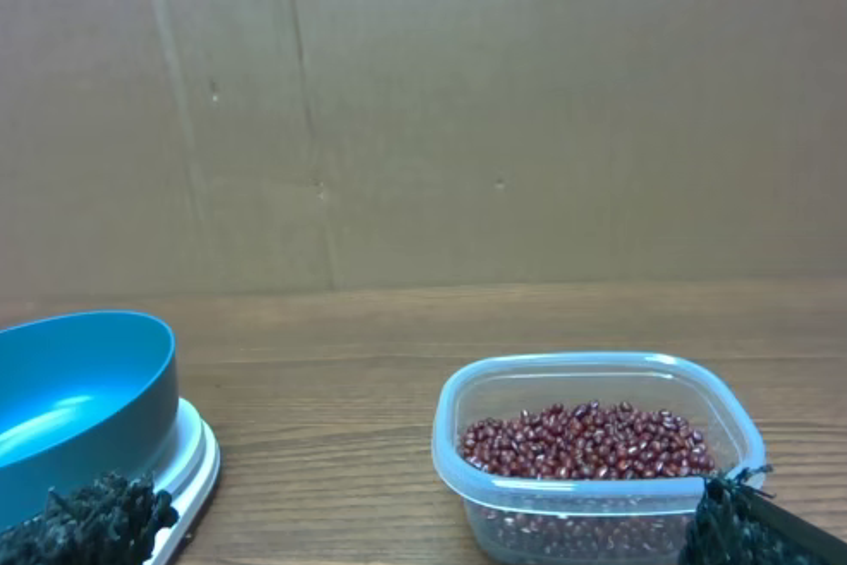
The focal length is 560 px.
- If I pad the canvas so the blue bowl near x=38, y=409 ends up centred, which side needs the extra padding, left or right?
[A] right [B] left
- B
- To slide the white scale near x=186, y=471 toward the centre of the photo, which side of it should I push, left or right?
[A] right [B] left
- B
